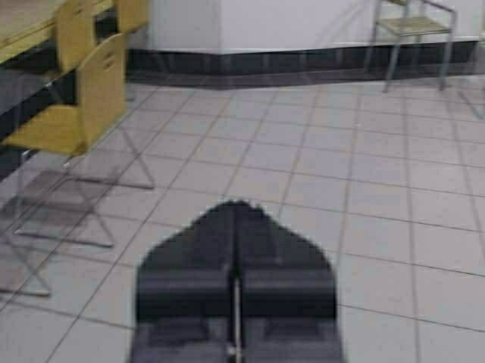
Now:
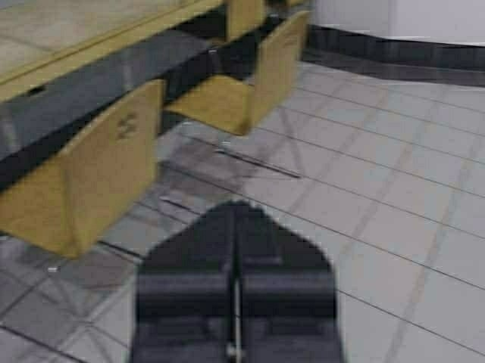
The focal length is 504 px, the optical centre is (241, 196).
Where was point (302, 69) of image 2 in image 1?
[148, 93]
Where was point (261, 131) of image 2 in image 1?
[111, 153]
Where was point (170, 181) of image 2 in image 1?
[23, 215]
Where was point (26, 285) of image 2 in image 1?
out of view
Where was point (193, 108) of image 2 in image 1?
[30, 137]
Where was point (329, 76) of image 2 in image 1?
[172, 94]
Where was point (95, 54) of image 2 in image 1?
out of view
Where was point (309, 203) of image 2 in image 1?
[163, 209]
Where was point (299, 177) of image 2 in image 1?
[153, 188]
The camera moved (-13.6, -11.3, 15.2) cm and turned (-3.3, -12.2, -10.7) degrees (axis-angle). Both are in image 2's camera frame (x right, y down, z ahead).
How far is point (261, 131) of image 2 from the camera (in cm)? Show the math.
Match in image 1: (111, 153)
Lens distortion: small
With the camera's turn undone = (111, 153) rotated by (3.3, 12.2, 10.7) degrees = (233, 112)
Shift in x = 233 - 261 = -28 px
Pixels from centre = 233 - 241 = -8 px
Depth = (focal length * move right - pixels from centre * move ahead) / shift = (504 * (-13.6) - (-8) * 15.2) / (-28) = (-6854.4 - (-121.6)) / (-28) = -6732.8 / (-28) = 240.5 cm
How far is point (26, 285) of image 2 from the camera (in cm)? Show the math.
Match in image 1: out of view, so can't triangulate
Depth ≈ 167.8 cm
